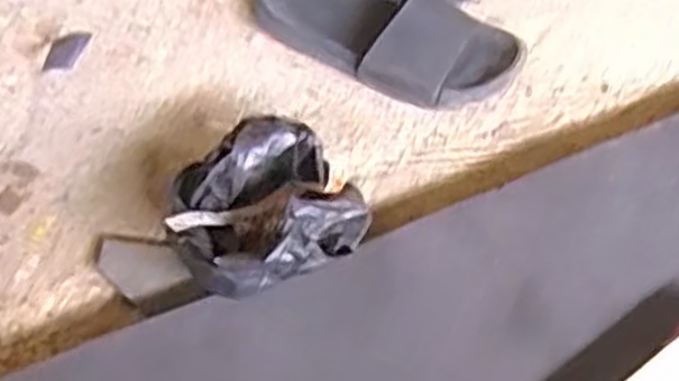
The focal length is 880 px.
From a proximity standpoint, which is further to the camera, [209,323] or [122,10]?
[122,10]

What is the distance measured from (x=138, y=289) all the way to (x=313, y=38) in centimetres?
31.3

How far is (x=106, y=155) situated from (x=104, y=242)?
9.8cm

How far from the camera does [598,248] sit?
2.414ft

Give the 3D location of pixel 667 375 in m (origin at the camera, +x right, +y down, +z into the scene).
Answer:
(0.247, 0.140, 0.650)

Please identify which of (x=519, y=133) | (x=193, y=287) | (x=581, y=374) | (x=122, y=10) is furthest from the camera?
(x=122, y=10)

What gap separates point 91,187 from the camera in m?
0.82

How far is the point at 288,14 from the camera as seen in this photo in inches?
35.67

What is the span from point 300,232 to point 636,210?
297 mm

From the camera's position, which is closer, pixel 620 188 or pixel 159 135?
pixel 620 188

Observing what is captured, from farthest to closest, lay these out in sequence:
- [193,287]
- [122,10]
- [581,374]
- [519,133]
[122,10] > [519,133] > [193,287] > [581,374]

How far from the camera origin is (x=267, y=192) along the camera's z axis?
0.76 metres

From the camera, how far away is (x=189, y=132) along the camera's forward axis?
0.86 meters

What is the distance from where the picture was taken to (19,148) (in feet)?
2.80

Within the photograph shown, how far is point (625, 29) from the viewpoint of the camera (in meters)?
0.90

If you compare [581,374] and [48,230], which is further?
[48,230]

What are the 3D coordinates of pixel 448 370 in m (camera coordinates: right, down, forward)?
(0.087, 0.144, 0.699)

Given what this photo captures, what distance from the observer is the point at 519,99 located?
86.2 cm

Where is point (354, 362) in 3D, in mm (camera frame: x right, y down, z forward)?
(12, 136, 695)

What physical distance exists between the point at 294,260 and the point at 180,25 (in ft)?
1.22

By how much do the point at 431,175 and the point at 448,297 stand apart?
147 millimetres

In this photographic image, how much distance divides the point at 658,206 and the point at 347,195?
0.27 metres

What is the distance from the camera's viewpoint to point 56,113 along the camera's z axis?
34.36 inches
